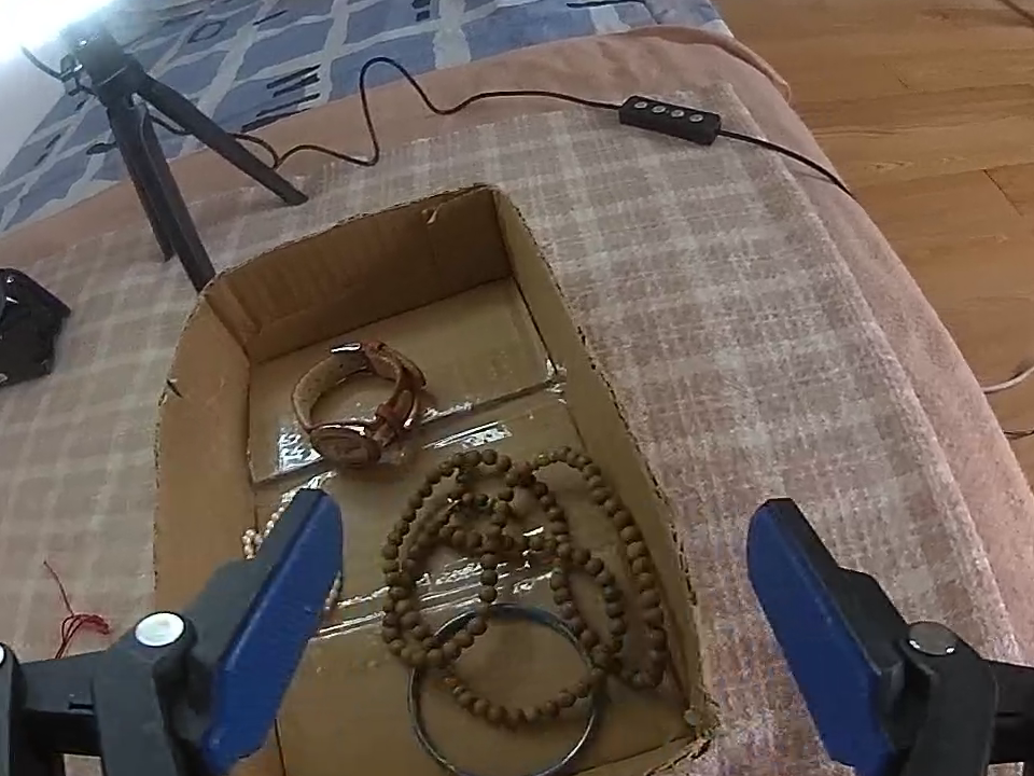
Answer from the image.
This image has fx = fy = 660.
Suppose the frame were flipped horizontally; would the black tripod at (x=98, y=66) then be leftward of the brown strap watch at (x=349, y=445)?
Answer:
no
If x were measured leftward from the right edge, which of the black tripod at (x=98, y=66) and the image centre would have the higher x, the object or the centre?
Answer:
the object
